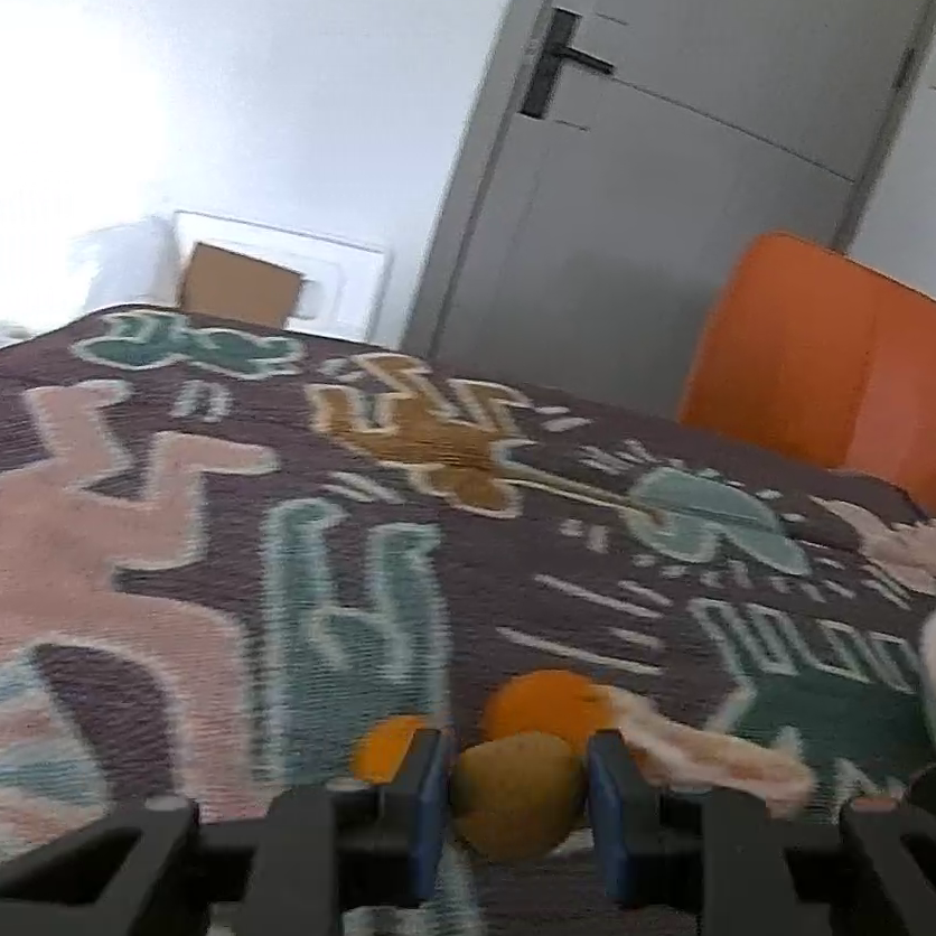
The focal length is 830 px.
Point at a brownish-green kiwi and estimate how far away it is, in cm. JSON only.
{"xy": [515, 797], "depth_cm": 13.2}
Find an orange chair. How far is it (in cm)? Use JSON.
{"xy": [859, 377], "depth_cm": 86.6}
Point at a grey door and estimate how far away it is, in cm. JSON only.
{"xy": [713, 64], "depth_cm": 147.5}
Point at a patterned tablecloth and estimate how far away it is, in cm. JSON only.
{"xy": [85, 565], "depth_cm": 26.1}
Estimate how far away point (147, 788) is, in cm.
20.0
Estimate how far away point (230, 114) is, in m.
1.420
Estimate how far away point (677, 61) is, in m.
1.466
